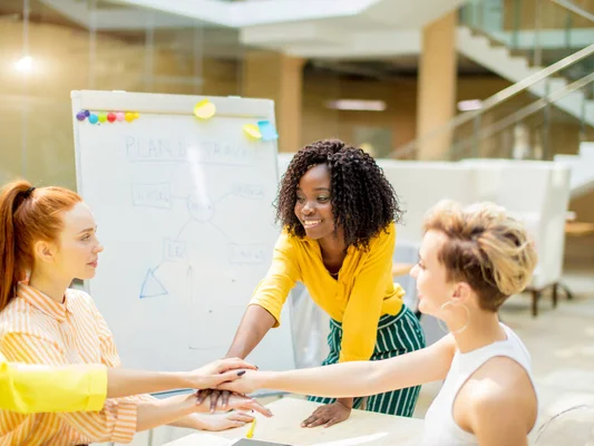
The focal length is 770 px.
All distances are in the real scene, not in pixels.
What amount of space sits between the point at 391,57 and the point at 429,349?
10073 millimetres

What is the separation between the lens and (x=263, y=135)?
2766 mm

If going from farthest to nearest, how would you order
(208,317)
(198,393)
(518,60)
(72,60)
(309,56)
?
(309,56) → (518,60) → (72,60) → (208,317) → (198,393)

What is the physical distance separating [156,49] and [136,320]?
5740 mm

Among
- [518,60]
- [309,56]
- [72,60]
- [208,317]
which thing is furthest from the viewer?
[309,56]

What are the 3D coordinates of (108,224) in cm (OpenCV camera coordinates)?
(-59, 1, 243)

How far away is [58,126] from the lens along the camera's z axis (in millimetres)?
5724

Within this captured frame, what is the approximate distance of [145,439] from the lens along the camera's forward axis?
3.15 meters

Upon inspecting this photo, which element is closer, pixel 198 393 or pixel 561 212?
pixel 198 393

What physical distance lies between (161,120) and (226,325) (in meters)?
0.73

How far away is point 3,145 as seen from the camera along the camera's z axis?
5384 mm

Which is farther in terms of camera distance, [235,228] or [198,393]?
[235,228]

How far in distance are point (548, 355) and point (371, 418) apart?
3630mm

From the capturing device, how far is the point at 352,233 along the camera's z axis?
1867mm

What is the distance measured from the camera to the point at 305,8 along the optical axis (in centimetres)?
838

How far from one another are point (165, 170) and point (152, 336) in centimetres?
55

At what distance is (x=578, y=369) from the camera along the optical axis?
473cm

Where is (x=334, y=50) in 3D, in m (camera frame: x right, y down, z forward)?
(0.48, -2.20, 9.79)

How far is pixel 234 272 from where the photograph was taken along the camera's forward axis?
2636 mm

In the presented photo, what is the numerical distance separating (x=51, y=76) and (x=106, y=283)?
398 cm

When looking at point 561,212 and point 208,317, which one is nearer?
point 208,317

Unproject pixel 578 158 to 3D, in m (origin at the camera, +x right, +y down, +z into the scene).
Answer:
(2.62, -0.60, 7.10)

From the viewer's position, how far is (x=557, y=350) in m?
5.15
